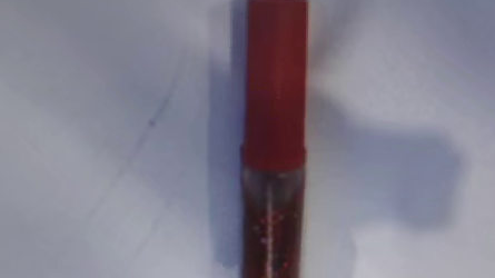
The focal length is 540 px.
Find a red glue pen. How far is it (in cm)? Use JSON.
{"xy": [277, 17], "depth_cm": 10.1}
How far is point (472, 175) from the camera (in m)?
0.128
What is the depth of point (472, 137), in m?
0.124
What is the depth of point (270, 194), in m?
0.116
